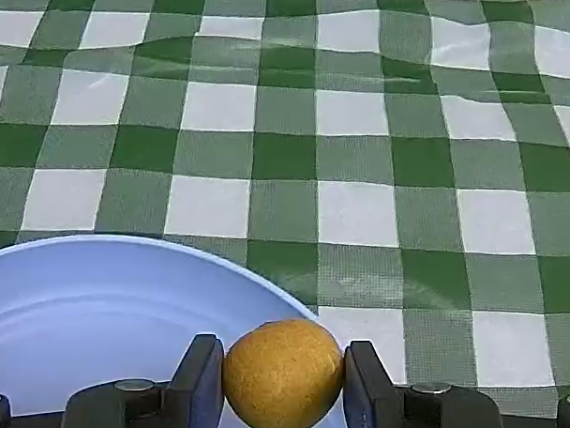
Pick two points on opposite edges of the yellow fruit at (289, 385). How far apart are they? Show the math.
True size ≈ 2.3 cm
Edges: (257, 328), (313, 427)
Apparent size = √((313 − 257)² + (427 − 328)²) = 114 px
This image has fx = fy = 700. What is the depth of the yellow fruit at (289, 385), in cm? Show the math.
Depth = focal length × true size ÷ apparent size = 700 × 2.3 ÷ 114 = 14.1 cm
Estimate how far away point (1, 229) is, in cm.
27.8
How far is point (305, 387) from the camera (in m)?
0.131
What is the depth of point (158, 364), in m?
0.240
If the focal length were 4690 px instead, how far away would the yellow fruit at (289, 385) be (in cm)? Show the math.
Depth = focal length × true size ÷ apparent size = 4690 × 2.3 ÷ 114 = 94.6 cm
